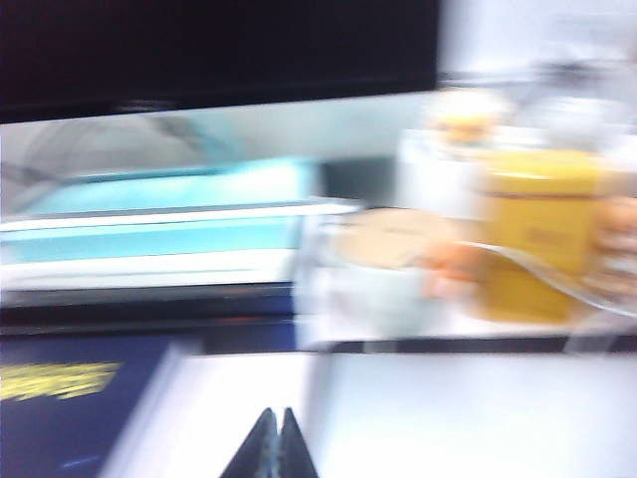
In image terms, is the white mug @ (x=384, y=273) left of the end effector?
no

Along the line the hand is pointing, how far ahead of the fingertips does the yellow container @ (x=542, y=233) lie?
235 mm ahead.

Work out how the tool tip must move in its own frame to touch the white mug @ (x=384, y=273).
The hand-frame displacement from the fingertips to the white mug @ (x=384, y=273) is 49 mm to the right, 112 mm down and 205 mm forward.

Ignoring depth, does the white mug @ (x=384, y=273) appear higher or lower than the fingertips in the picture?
The white mug @ (x=384, y=273) is higher in the picture.

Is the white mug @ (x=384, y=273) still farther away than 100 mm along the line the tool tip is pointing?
yes

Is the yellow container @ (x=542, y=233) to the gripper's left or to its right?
Right!

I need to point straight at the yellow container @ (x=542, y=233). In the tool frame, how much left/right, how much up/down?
You'd move 169 mm to the right and 95 mm down.

